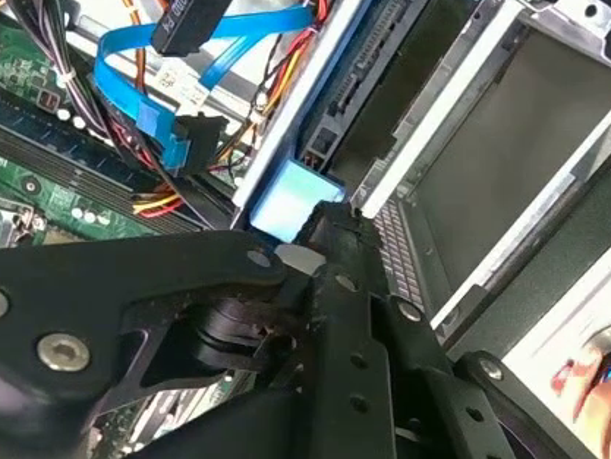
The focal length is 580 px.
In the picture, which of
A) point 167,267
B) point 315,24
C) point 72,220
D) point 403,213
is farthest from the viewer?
point 72,220

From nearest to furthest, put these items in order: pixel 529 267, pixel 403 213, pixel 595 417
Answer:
pixel 529 267
pixel 403 213
pixel 595 417

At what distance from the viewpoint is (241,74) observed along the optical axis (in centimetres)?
32.6

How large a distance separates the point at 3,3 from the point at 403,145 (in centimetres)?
24.0

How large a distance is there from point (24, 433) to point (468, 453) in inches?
2.30

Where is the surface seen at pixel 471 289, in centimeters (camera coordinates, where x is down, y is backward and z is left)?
(2.0, -19.1, -5.5)

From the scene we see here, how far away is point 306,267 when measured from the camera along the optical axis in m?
0.123

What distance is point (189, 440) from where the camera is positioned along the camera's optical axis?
0.231ft

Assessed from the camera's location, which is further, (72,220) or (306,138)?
(72,220)

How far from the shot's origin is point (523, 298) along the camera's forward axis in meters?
0.186

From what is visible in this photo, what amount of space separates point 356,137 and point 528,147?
88mm

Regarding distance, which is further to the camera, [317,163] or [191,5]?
[317,163]

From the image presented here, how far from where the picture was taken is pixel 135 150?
0.904 feet

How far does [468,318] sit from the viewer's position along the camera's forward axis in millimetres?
194

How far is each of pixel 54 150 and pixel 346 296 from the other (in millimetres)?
248

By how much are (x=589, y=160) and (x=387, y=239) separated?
0.128 meters

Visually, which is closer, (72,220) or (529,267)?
(529,267)

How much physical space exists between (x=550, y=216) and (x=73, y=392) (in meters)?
0.154

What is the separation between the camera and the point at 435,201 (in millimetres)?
311

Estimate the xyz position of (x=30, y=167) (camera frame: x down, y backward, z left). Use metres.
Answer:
(-0.035, -0.331, 0.157)

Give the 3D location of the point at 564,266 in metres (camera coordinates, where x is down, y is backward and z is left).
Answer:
(0.011, -0.180, -0.080)

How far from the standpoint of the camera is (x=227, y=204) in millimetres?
272

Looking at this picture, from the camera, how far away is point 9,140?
0.317 meters
